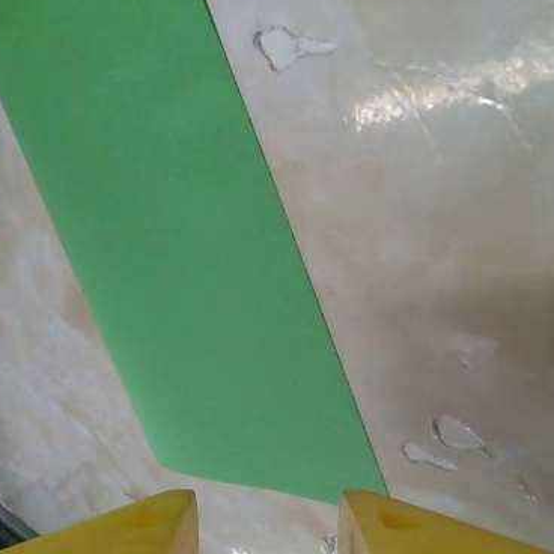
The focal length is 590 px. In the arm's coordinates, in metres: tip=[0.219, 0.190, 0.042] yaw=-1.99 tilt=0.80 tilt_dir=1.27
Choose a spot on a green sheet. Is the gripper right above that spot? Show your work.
Green sheet: at (89, 18)
Where the gripper would land: (391, 418)
Offset right in the picture ≈ -0.088 m
Offset up in the picture ≈ 0.064 m
Picture right, in the arm's axes = (cos(yaw), sin(yaw)) = (cos(-1.99), sin(-1.99)) = (-0.407, -0.913)
Picture up, in the arm's axes = (-sin(yaw), cos(yaw)) = (0.913, -0.407)
Move = offset right · picture right + offset up · picture up = -0.088 · (-0.407, -0.913) + 0.064 · (0.913, -0.407) = (0.094, 0.054) m
Target = tip + move = (0.219, 0.190) + (0.094, 0.054) = (0.313, 0.244) m
Distance to move = √(0.094² + 0.054²) = 0.108 m
Lined up (within 0.02 m)? 0.108 ≥ 0.02, so no
